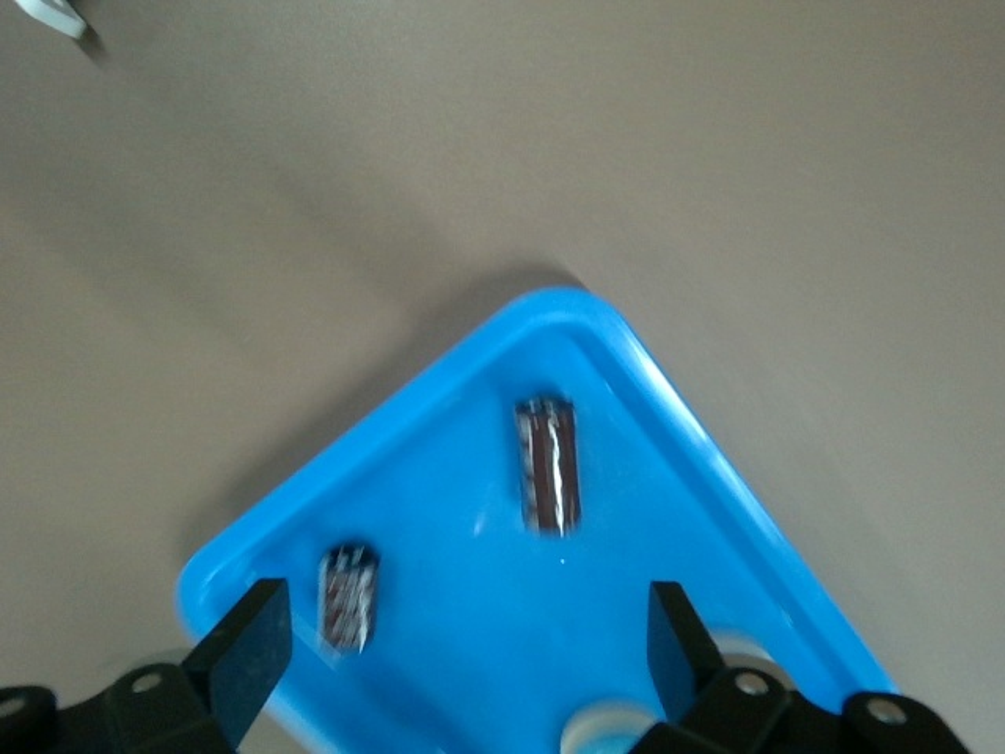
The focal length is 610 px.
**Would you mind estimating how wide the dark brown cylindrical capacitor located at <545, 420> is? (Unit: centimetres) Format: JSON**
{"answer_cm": 2.4}

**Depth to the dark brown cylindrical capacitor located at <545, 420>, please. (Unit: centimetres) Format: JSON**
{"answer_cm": 27.9}

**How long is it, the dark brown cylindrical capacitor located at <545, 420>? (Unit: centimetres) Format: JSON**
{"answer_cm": 6.6}

